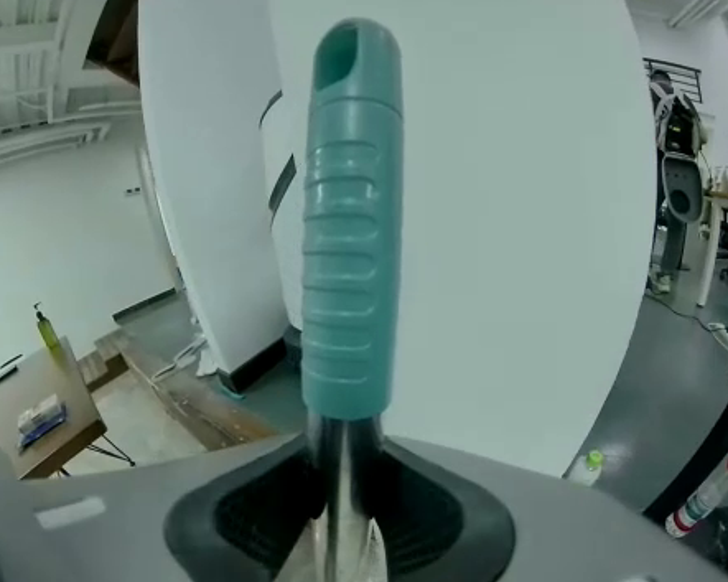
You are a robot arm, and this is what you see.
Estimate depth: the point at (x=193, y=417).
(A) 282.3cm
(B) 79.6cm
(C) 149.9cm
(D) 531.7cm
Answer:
B
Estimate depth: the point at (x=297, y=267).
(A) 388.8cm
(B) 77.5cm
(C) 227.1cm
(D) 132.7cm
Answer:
B
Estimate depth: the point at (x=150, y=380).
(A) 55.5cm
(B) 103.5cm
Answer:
B
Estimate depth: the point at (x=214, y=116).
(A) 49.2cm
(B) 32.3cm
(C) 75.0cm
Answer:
C
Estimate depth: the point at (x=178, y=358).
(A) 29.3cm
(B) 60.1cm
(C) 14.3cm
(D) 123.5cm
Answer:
D
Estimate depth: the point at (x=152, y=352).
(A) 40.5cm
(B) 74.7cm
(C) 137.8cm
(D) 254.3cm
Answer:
C
